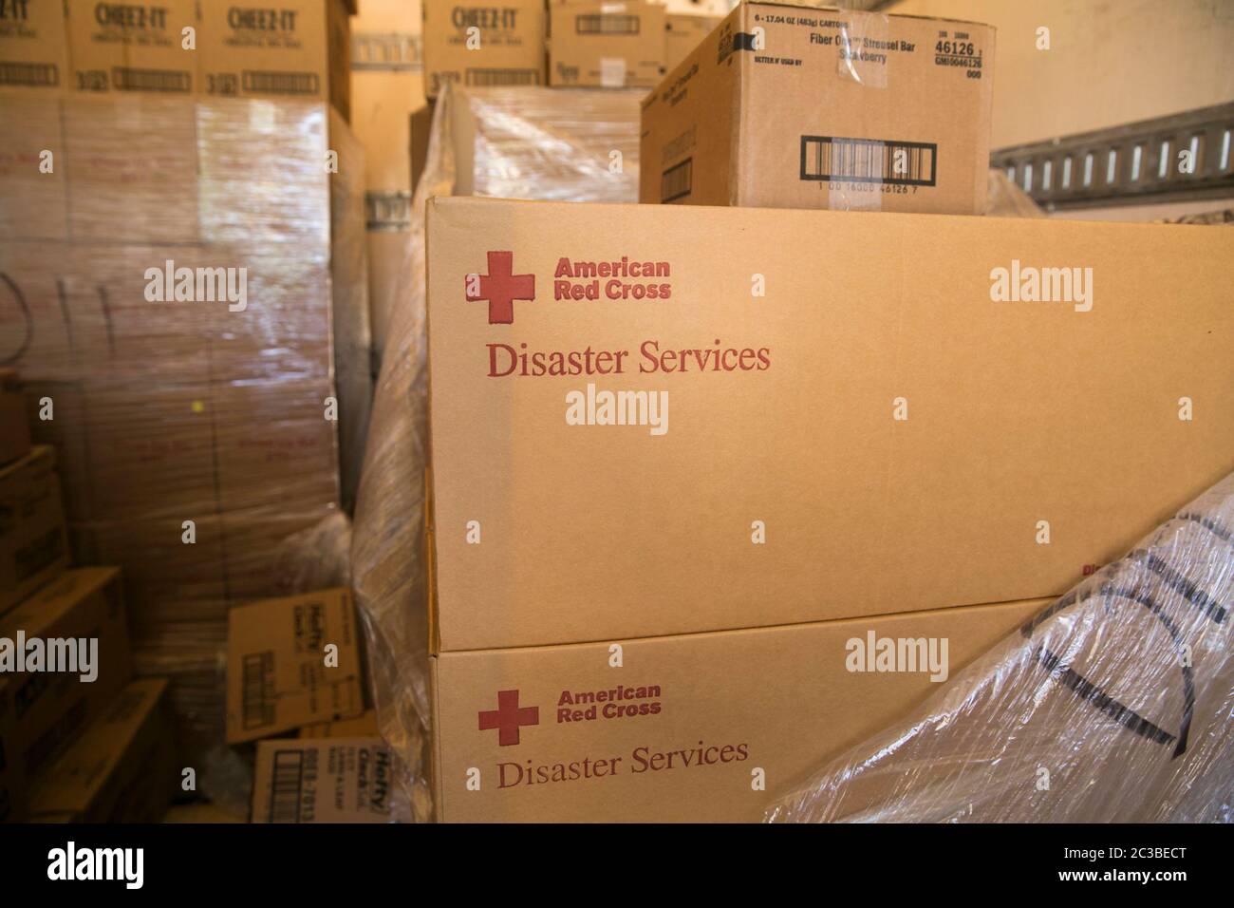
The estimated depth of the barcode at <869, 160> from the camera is 880 mm.
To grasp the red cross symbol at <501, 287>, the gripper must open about 55 mm.
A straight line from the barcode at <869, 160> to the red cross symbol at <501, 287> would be 384 mm long.
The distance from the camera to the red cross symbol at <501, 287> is 755 mm.
